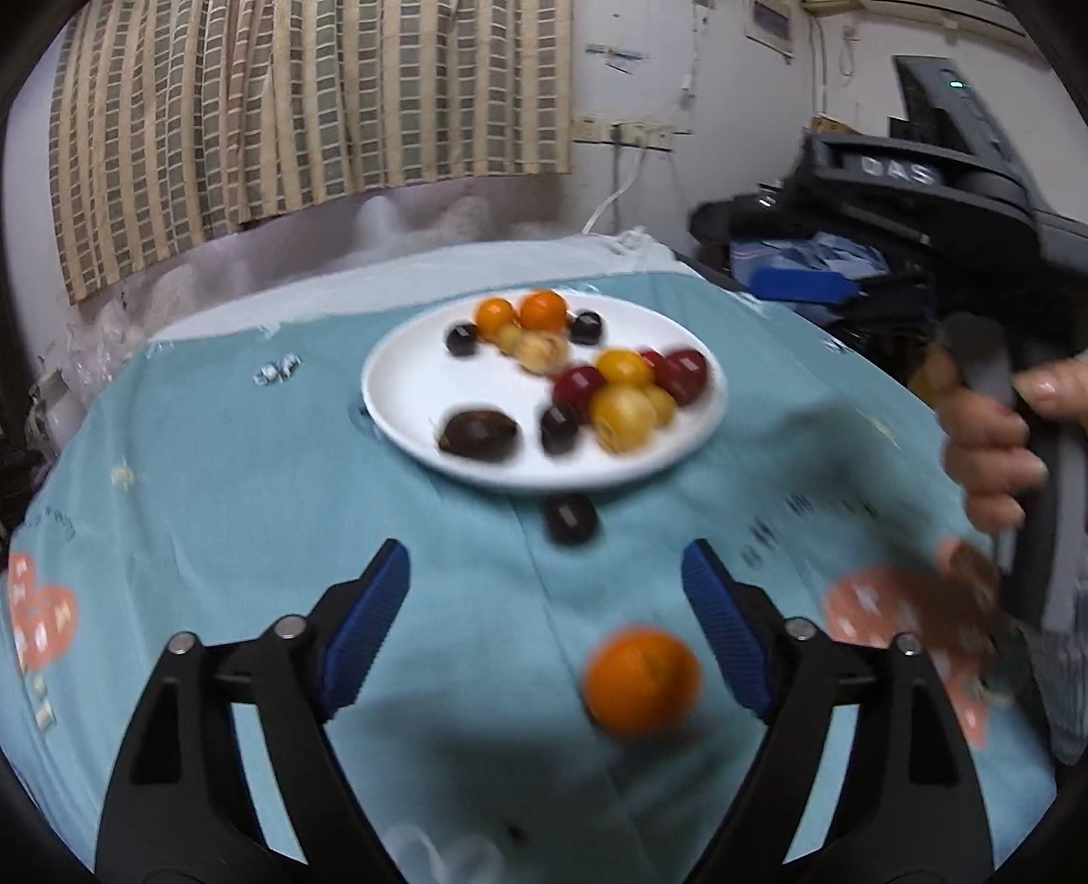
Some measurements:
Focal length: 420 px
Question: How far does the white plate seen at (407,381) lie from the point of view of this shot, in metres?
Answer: The depth is 0.30 metres.

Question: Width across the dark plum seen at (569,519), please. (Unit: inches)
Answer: 1 inch

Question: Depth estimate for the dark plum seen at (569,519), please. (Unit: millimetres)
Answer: 200 millimetres or so.

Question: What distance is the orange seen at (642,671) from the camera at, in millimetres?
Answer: 126 millimetres or so.

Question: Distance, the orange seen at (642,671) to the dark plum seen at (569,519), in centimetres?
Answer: 9 centimetres or so.

